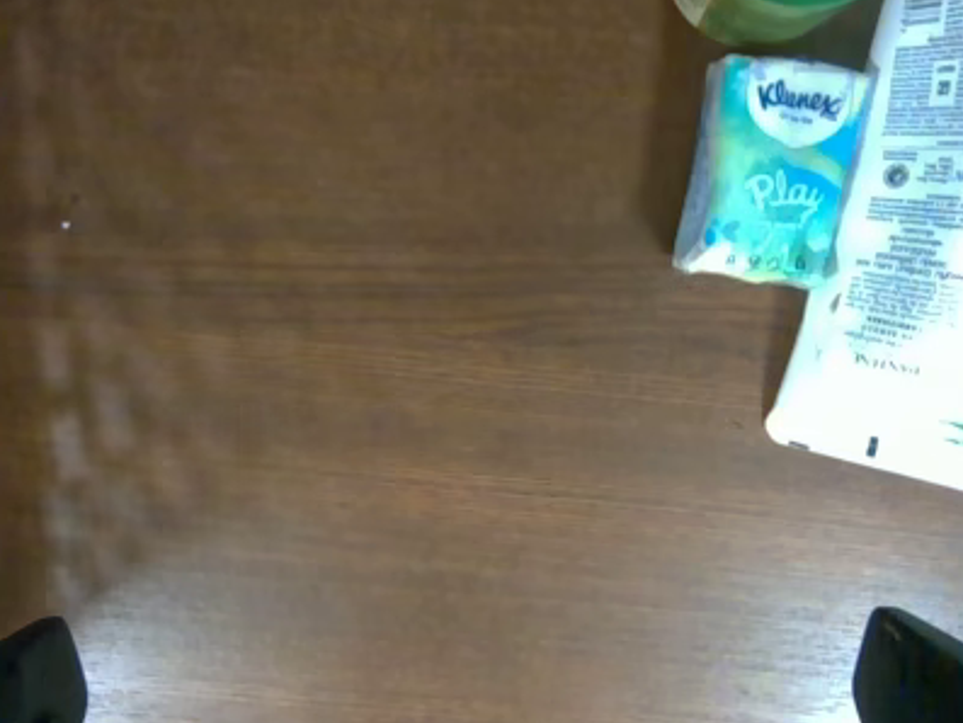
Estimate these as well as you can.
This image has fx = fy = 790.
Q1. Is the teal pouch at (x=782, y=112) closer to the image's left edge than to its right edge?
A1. No.

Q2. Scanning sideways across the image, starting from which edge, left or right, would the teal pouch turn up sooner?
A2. Right.

